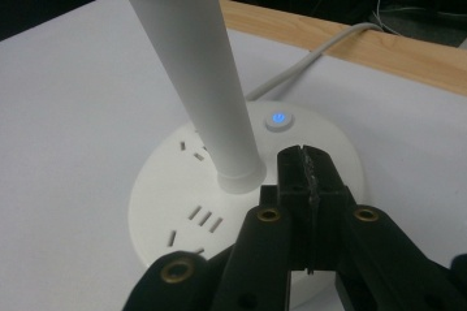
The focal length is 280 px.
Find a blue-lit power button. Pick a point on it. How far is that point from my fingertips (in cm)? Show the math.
Where the fingertips would meet: pixel (295, 172), depth ~ 11.2 cm
Blue-lit power button: pixel (280, 120), depth ~ 15.9 cm
Ahead = object depth - fingertip depth = 15.9 - 11.2 = 4.7 cm
Right of the fingertips ~ -0.5 cm
Down from the fingertips ~ -2.6 cm
Distance = sqrt(ahead**2 + right**2 + down**2) = sqrt(4.7**2 + (-0.5)**2 + (-2.6)**2) = 5.4 cm
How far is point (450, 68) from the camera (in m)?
0.256
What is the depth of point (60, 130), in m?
0.233
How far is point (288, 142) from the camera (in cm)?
15.0
